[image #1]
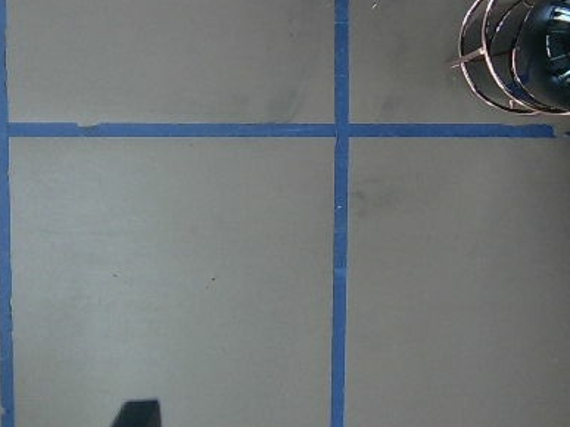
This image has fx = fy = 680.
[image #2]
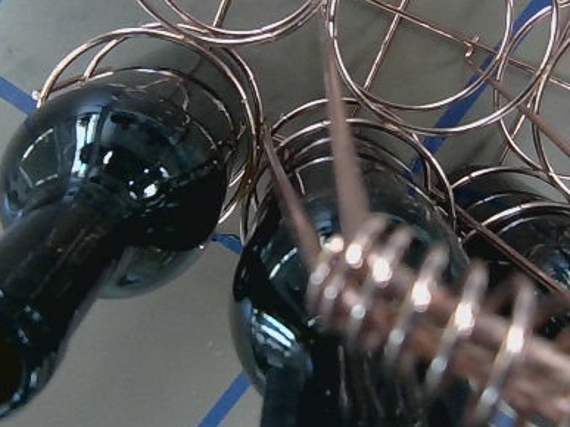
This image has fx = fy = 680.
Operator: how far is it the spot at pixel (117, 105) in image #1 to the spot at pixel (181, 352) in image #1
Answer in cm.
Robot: 18.7 centimetres.
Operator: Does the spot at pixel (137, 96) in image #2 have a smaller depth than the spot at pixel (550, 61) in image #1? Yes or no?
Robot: Yes.
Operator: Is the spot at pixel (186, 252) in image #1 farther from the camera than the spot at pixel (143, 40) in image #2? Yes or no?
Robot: Yes.
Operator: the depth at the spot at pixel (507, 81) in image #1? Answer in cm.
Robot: 37.0 centimetres.
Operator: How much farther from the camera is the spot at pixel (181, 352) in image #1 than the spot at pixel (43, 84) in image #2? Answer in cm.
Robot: 14.4 centimetres.
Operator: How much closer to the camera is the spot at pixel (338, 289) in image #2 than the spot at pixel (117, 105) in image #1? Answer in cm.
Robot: 36.3 centimetres.
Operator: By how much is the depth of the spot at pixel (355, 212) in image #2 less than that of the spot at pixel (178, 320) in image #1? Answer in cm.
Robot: 32.9 centimetres.
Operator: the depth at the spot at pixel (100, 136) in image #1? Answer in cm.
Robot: 49.3 centimetres.
